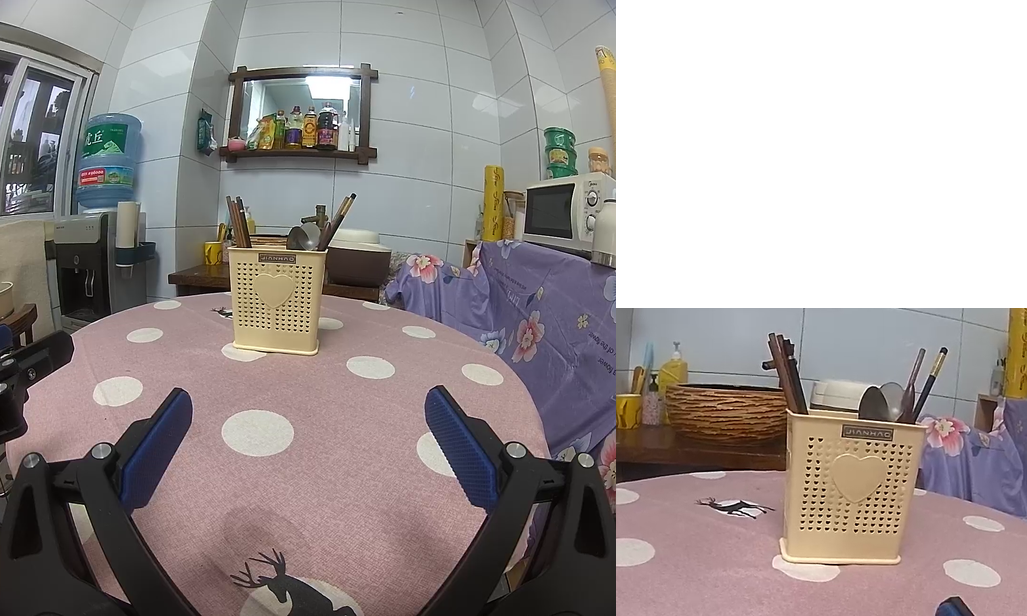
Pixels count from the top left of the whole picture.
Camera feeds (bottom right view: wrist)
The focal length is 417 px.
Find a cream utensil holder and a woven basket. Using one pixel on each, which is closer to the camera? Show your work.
Cream utensil holder: at (851, 485), depth ~ 41.5 cm
Woven basket: at (726, 414), depth ~ 99.6 cm
Depths: 41.5 < 99.6
Closer: cream utensil holder
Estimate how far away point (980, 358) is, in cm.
138.4
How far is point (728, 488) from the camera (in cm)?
67.8
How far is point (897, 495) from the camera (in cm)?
42.1
